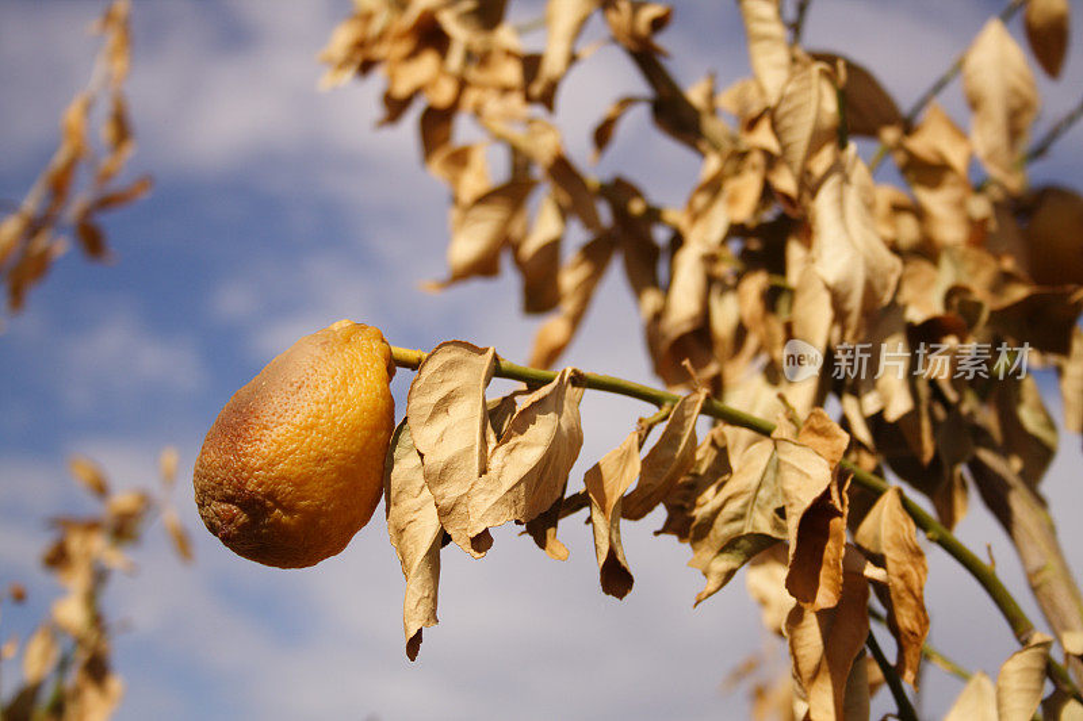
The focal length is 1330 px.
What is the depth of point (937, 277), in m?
0.639
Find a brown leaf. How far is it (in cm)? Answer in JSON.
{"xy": [413, 535], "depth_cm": 42.7}
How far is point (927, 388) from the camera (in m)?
0.611
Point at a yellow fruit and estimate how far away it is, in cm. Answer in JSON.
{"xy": [301, 451], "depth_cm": 41.3}
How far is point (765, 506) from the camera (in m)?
0.479
